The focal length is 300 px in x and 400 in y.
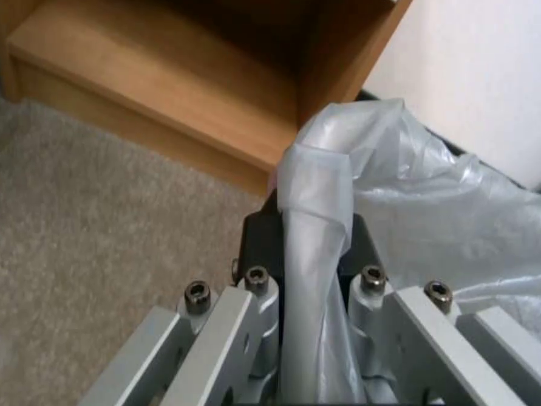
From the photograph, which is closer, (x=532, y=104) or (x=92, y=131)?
(x=92, y=131)

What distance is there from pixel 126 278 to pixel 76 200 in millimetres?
94

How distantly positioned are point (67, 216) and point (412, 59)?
660 mm

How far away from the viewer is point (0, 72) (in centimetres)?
34.8

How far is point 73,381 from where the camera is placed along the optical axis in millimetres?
271

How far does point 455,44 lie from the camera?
24.01 inches

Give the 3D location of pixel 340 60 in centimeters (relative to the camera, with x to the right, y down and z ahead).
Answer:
(9.3, -14.3, 39.6)

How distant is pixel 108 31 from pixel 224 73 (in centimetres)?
16.5

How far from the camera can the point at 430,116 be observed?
71.0 centimetres

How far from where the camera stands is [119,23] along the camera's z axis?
16.60 inches

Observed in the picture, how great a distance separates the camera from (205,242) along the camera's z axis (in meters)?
0.394

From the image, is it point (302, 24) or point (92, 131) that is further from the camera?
point (302, 24)

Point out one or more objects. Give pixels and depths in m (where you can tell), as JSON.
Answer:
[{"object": "garbage bag", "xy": [405, 186]}, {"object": "table", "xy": [161, 100], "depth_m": 0.391}, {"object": "carpet", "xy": [83, 227], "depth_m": 0.337}]

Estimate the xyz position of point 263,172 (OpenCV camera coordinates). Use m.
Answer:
(-0.011, -0.033, 0.435)

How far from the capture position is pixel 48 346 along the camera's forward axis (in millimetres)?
275

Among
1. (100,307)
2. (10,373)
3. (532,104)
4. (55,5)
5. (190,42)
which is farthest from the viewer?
(532,104)

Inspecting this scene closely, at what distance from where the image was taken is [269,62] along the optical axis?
0.545 metres

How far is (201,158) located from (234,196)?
6.2cm
